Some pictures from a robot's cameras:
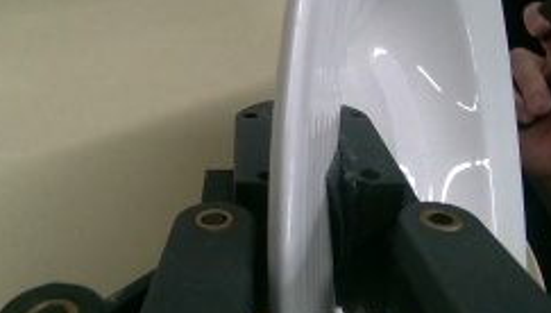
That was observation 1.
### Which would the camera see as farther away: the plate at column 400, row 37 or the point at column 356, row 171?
Seen from the camera, of the plate at column 400, row 37 and the point at column 356, row 171 the further one is the plate at column 400, row 37.

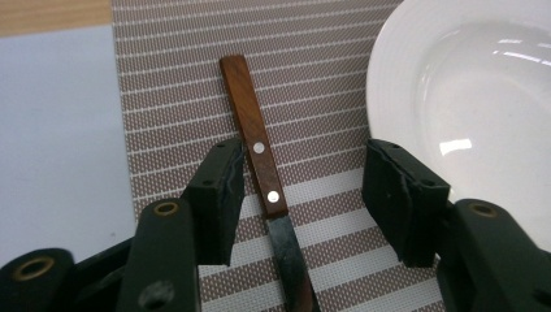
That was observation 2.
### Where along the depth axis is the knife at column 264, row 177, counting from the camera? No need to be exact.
Looking through the camera, the knife at column 264, row 177 is about 6 inches away.

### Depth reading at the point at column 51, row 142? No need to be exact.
The distance between the camera and the point at column 51, row 142 comes out to 6 inches.

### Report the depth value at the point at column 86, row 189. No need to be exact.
The point at column 86, row 189 lies at roughly 6 inches from the camera.

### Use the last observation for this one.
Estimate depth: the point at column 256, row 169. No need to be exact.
The distance between the lens and the point at column 256, row 169 is 6 inches.

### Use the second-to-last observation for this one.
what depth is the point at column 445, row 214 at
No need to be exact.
In camera coordinates, the point at column 445, row 214 has a depth of 3 inches.

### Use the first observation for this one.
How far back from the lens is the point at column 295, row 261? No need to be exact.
The estimated depth of the point at column 295, row 261 from the camera is 3 inches.

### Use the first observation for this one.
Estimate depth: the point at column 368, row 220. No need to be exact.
The point at column 368, row 220 is at a depth of 3 inches.

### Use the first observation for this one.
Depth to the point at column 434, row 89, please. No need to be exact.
Seen from the camera, the point at column 434, row 89 lies at a depth of 7 inches.

